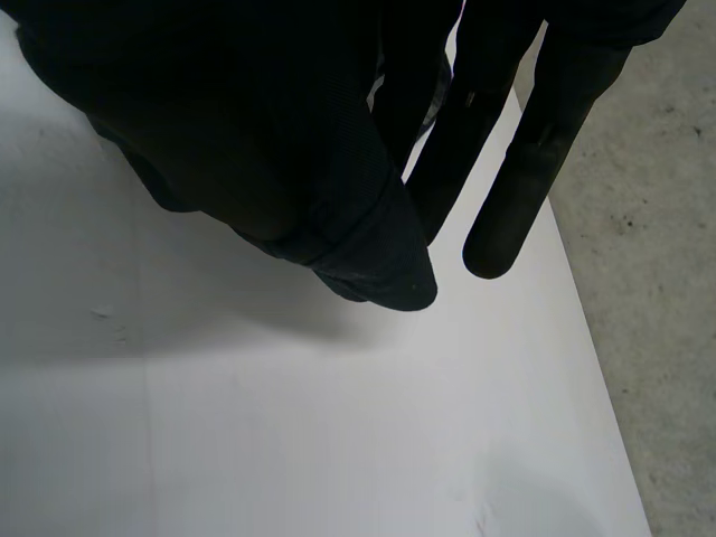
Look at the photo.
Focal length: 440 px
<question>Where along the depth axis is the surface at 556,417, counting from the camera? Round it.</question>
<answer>The surface at 556,417 sits about 34 cm away.</answer>
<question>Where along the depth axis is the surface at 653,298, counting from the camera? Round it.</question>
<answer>50 cm from the camera.</answer>
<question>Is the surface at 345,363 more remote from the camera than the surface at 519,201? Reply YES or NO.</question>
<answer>YES</answer>
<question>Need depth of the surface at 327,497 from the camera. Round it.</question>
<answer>Estimated at 15 cm.</answer>
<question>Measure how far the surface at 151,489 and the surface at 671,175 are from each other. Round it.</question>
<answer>~59 cm</answer>
